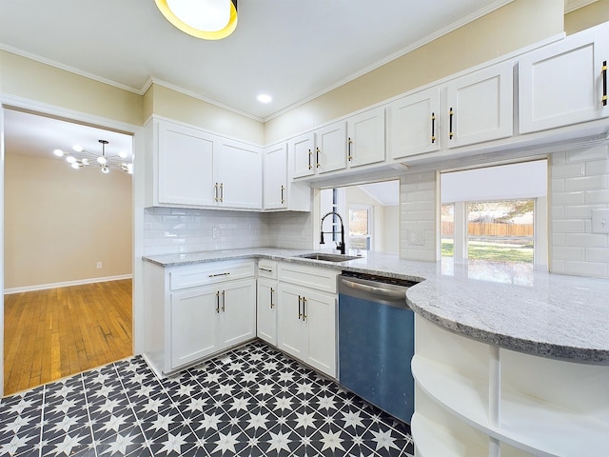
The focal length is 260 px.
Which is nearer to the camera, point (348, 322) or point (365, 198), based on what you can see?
point (348, 322)

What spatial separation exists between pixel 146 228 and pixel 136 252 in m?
0.25

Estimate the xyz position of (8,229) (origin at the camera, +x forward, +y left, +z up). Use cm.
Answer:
(455, 524, -3)

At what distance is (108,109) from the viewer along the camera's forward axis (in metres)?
2.34

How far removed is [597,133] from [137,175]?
10.9 feet

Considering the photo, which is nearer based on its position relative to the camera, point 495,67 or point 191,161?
point 495,67

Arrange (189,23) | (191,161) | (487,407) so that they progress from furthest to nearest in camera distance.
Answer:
(191,161) > (189,23) > (487,407)

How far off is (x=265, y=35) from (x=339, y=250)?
198 cm

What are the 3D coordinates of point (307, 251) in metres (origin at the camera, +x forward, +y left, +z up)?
(2.81, -0.04, -0.25)

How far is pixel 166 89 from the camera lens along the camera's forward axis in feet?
7.79

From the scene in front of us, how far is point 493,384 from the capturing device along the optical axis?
718 mm

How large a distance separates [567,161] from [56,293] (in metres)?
6.87

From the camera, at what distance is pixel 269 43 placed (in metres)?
1.87

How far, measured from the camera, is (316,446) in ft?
4.77

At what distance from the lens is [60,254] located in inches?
199

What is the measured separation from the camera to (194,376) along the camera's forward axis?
2.12 m

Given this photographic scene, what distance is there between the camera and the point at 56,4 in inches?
60.4

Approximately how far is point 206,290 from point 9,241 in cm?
494

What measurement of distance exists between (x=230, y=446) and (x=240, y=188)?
7.25 ft

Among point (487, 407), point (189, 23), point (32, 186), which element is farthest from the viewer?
point (32, 186)

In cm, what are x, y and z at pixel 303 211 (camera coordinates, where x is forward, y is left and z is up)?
(303, 2, 20)

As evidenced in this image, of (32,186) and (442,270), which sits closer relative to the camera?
(442,270)

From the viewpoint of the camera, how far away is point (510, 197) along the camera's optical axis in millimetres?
3771
